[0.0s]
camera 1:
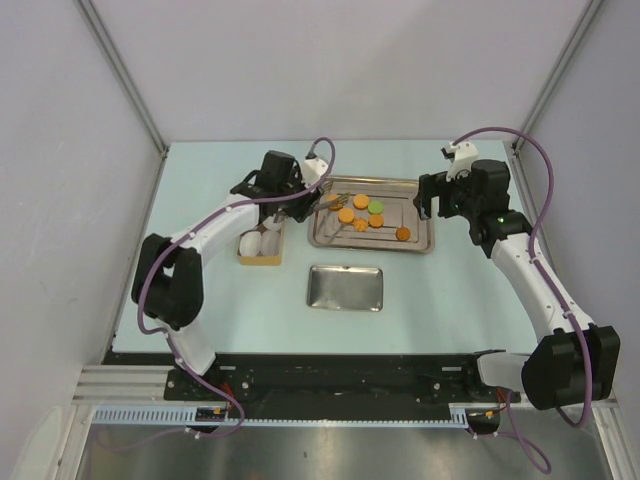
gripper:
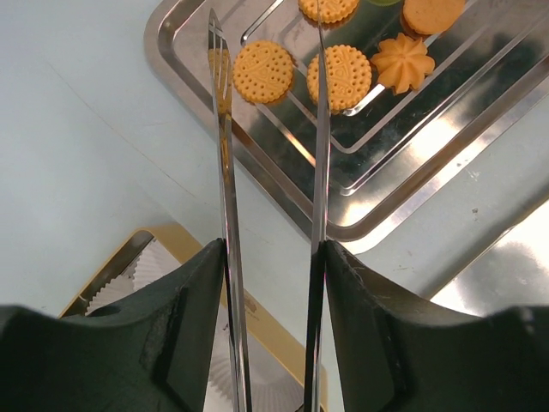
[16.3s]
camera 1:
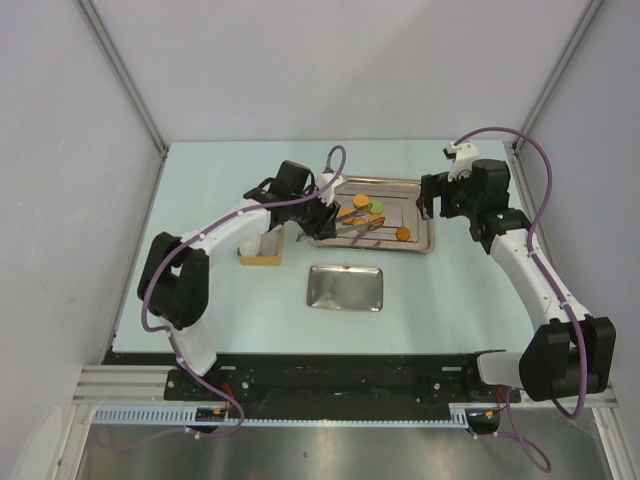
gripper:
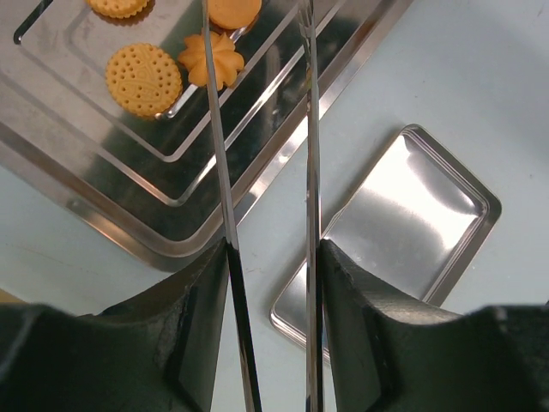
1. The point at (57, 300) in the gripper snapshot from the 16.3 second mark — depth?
It's roughly 23 cm from the lens.
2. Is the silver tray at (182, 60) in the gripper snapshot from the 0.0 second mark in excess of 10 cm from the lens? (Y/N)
Y
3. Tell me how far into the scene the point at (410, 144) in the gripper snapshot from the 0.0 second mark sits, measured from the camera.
26 cm or so.
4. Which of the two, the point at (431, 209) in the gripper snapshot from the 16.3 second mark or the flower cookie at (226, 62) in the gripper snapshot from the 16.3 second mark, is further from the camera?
I think the point at (431, 209) in the gripper snapshot from the 16.3 second mark.
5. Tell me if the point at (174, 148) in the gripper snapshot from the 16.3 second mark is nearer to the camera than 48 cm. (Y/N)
Y
